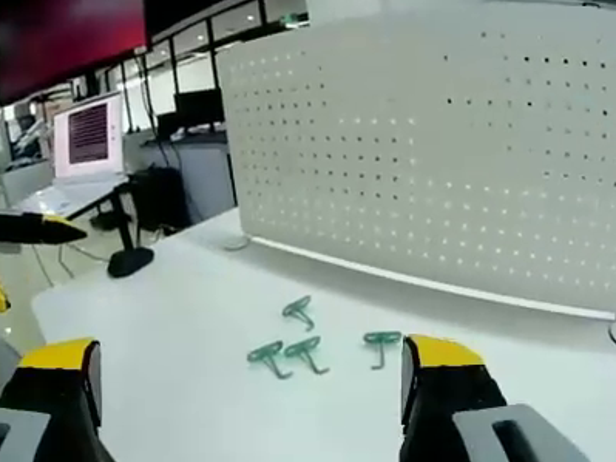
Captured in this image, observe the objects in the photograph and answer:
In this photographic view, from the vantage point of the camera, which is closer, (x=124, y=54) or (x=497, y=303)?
(x=497, y=303)

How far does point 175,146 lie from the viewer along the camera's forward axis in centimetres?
243.8

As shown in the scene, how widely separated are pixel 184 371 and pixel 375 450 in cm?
22.3

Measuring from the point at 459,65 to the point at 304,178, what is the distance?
292 millimetres

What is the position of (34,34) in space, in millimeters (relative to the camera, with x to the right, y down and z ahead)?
(-703, -506, 510)

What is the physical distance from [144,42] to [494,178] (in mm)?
693

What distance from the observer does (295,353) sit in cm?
34.8

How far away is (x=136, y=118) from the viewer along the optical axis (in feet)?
16.665

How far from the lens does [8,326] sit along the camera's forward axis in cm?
142.4

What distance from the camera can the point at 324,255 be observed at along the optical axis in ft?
1.853

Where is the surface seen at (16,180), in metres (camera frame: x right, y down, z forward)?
(-3.521, -0.515, 2.763)

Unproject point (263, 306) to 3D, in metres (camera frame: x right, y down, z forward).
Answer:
(-0.060, 0.107, 0.446)

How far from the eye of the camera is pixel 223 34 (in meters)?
3.865

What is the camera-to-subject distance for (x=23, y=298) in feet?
5.727

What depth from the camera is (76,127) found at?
2.409ft

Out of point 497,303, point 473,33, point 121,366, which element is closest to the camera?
point 473,33

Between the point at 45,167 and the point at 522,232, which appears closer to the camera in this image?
the point at 522,232

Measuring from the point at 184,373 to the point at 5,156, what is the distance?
5.951 meters

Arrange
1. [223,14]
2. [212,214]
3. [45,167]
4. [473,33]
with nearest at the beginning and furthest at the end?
[473,33] < [212,214] < [45,167] < [223,14]

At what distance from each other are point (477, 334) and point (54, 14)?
1072 mm

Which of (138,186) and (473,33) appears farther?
(138,186)

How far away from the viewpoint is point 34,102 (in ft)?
12.075

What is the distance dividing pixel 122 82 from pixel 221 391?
6.512 m
